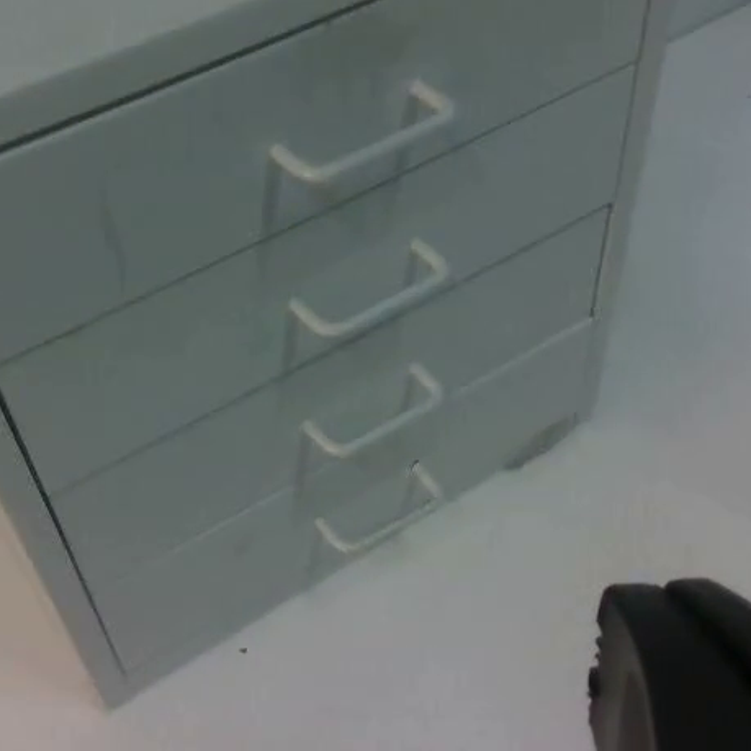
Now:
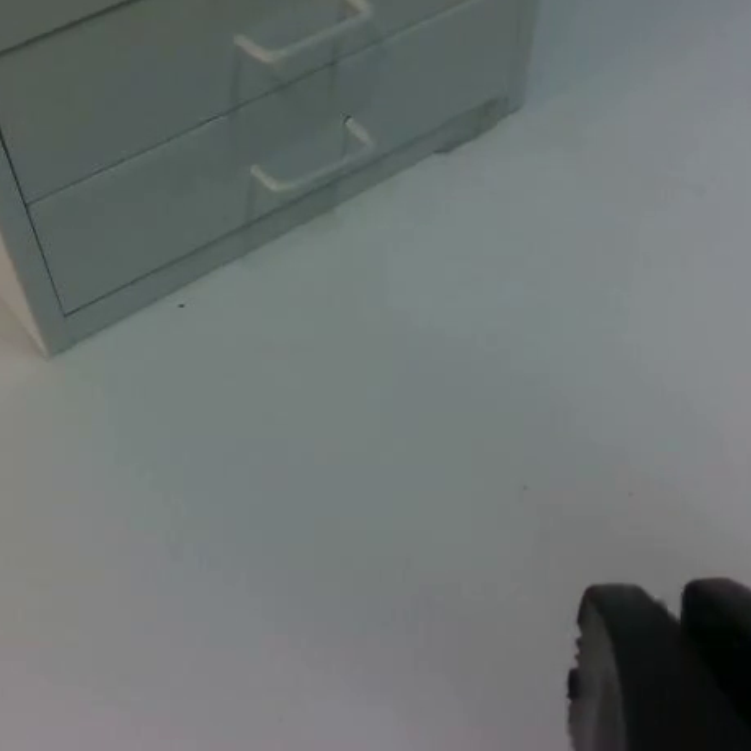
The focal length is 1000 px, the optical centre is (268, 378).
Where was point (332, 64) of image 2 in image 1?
[401, 421]
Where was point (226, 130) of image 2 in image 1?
[292, 494]
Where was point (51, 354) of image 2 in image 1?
[109, 707]
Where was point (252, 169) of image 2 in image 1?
[317, 522]
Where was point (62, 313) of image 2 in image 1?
[122, 671]
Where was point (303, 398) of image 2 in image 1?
out of view
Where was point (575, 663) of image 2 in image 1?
on the gripper
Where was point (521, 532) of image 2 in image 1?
out of view
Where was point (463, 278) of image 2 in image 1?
[537, 631]
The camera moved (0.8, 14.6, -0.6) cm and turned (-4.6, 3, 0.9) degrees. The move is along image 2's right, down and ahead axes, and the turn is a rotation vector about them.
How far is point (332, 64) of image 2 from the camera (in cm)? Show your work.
Match in image 1: (401, 421)
Lens distortion: small
With the camera's turn undone = (401, 421) rotated by (4.6, -3, -0.9) degrees = (348, 339)
Parallax in y = 339 − 64 = 275 px
Pixels from centre = 339 − 378 = -39 px
Depth = (focal length × move down − pixels from centre × move ahead) ÷ parallax = (1000 × 14.6 − (-39) × (-0.6)) ÷ 275 = (14600 − 23.4) ÷ 275 = 14576.6 ÷ 275 = 53.0 cm
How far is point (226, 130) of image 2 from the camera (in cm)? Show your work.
Match in image 1: (292, 494)
Lens distortion: small
With the camera's turn undone = (292, 494) rotated by (4.6, -3, -0.9) degrees = (241, 413)
Parallax in y = 413 − 130 = 283 px
Pixels from centre = 413 − 378 = 35 px
Depth = (focal length × move down − pixels from centre × move ahead) ÷ parallax = (1000 × 14.6 − 35 × (-0.6)) ÷ 283 = (14600 − (-21)) ÷ 283 = 14621 ÷ 283 = 51.7 cm
